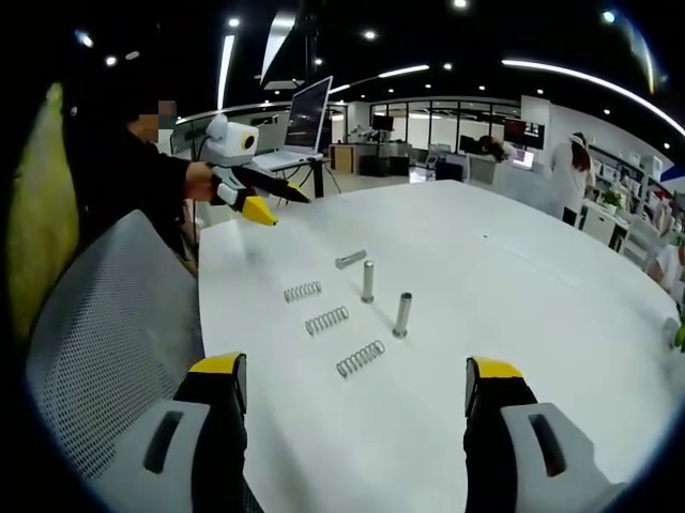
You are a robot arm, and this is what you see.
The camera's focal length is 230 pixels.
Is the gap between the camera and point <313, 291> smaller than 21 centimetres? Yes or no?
No.
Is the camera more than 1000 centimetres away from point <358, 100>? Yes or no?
No.
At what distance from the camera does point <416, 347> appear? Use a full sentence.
From where the picture was taken, point <416, 347> is about 23.1 centimetres away.
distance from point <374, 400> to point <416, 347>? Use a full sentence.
Point <416, 347> lies at a distance from point <374, 400> of about 7.9 centimetres.
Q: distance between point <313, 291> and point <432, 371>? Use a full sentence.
The straight-line distance between point <313, 291> and point <432, 371> is 19.4 centimetres.
